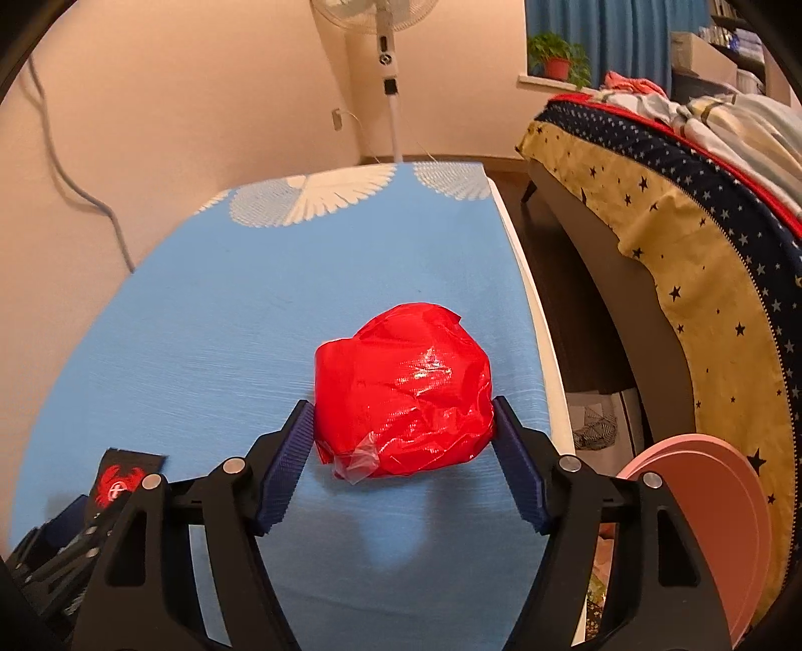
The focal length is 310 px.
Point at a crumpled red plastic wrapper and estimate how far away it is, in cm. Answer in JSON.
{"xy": [404, 390], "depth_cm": 10.7}
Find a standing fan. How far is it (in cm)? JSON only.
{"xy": [389, 75], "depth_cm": 84.3}
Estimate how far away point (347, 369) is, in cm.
11.6
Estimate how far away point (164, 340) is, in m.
0.211
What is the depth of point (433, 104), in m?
1.081
